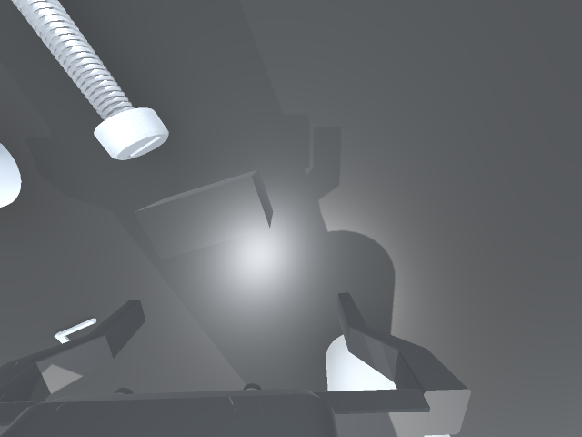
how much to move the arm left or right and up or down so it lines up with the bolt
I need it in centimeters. 6.3 cm to the left / 11.1 cm up
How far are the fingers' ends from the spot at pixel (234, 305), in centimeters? ~5.7 cm
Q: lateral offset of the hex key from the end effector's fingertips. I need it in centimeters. 14.9 cm to the left
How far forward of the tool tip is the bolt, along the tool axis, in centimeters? ~1.5 cm
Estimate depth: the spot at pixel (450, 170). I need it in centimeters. ~13.9 cm
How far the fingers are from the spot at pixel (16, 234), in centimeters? ~16.4 cm
